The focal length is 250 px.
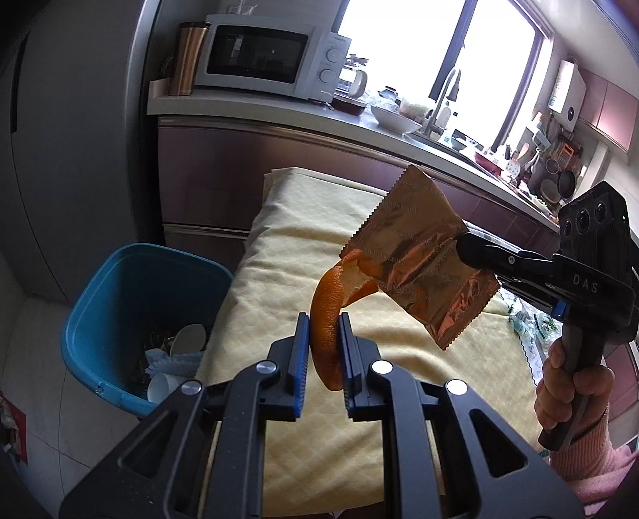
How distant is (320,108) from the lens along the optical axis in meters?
0.614

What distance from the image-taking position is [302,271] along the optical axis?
0.242m

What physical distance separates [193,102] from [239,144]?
164mm

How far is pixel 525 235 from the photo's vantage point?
997mm

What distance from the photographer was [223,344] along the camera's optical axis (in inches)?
6.44

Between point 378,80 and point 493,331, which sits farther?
point 378,80

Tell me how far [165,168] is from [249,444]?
2.180ft

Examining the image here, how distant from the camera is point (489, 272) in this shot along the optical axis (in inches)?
5.52

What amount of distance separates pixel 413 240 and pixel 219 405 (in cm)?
14.9

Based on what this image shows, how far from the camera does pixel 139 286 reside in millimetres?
277

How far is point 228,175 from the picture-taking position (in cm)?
57.1

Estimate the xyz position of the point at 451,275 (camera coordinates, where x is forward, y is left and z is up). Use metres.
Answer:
(0.154, -0.090, -0.012)

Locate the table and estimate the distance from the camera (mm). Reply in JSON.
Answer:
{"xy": [287, 255], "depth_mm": 252}

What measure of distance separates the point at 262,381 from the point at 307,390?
0.325 ft

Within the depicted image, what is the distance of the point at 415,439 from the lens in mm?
47

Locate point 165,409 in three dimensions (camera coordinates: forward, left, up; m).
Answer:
(0.053, 0.048, -0.046)

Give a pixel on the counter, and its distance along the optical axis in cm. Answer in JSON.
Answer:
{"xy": [279, 109], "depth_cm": 48.2}

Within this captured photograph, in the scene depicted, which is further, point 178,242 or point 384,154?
point 178,242

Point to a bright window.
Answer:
[403,60]

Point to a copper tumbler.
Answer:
(189, 60)

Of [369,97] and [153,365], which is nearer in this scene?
[153,365]
